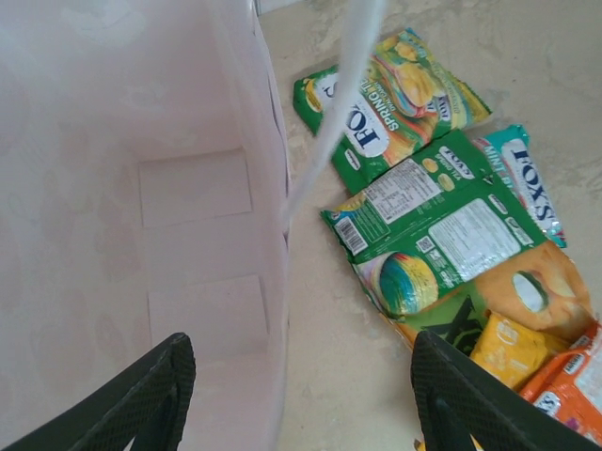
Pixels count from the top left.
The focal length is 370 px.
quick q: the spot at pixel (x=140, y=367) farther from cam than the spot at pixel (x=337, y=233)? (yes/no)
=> No.
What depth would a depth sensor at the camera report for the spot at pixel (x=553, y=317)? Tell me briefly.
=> Depth: 325 millimetres.
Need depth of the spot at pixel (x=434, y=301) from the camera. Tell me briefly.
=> Its depth is about 328 millimetres.
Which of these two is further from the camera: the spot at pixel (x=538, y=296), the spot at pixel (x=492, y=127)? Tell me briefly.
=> The spot at pixel (x=492, y=127) is further away.
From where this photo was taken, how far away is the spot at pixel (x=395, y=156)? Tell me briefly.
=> Roughly 362 millimetres.
